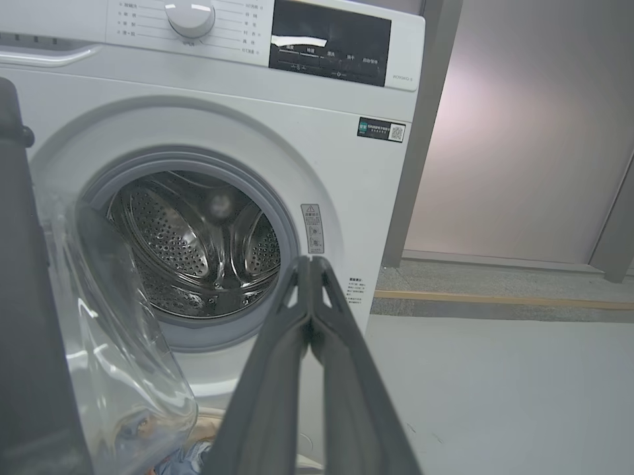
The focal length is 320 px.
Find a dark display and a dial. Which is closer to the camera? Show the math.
Dark display: at (330, 43), depth ≈ 40.4 cm
Dial: at (189, 17), depth ≈ 36.5 cm
Compare the depths: 36.5 < 40.4
Closer: dial
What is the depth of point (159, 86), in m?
0.387
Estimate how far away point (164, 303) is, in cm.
57.4
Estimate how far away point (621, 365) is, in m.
1.203
